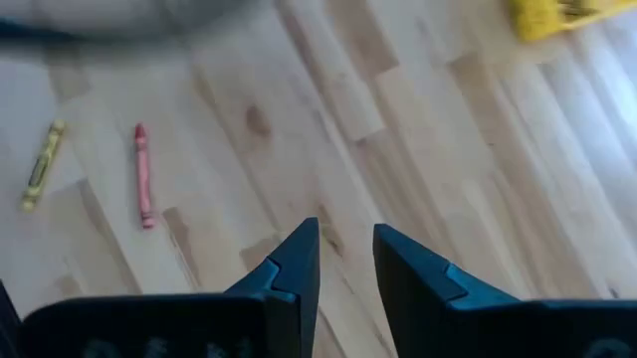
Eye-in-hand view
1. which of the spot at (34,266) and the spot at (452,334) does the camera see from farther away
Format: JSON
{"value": "spot at (34,266)"}
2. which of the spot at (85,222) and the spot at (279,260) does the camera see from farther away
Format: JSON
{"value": "spot at (85,222)"}
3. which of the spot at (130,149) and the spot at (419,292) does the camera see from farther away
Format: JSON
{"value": "spot at (130,149)"}
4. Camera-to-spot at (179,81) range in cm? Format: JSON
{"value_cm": 29.7}
